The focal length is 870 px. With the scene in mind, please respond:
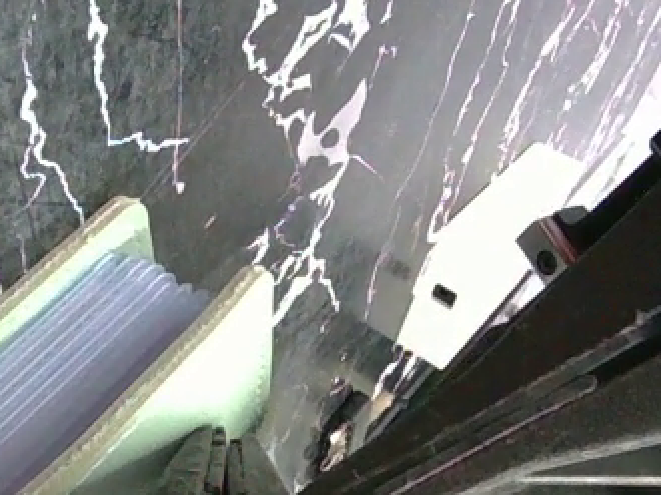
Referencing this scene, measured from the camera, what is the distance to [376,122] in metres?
0.22

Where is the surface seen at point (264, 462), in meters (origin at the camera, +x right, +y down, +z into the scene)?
(-0.009, 0.030, 0.119)

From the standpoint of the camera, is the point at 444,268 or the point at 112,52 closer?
the point at 112,52

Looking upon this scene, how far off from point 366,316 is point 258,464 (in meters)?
0.19

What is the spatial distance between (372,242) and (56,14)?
0.17m

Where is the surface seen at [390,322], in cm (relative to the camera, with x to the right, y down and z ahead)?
(2.3, 3.1, 35.0)

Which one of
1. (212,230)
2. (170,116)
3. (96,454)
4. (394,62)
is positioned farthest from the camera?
(394,62)

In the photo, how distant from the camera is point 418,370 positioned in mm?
468

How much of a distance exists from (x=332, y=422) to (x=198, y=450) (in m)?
0.23

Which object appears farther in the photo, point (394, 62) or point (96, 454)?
point (394, 62)

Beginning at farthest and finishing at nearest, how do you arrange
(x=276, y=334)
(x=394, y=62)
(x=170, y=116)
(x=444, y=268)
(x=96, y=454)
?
(x=444, y=268) → (x=276, y=334) → (x=394, y=62) → (x=170, y=116) → (x=96, y=454)

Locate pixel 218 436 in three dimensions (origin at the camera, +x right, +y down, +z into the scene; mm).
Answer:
(-18, 30, 135)

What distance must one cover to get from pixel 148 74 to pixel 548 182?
0.30 metres

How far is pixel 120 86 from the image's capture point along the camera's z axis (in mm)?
121

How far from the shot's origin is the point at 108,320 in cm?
12.4

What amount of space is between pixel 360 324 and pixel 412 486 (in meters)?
0.17

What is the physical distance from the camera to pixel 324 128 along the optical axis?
0.631ft

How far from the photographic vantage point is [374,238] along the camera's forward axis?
0.27m

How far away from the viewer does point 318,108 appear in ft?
0.60

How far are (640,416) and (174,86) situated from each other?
3.43 inches

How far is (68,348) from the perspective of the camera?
119 millimetres

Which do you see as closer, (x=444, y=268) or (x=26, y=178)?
(x=26, y=178)

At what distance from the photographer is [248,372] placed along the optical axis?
14.1cm
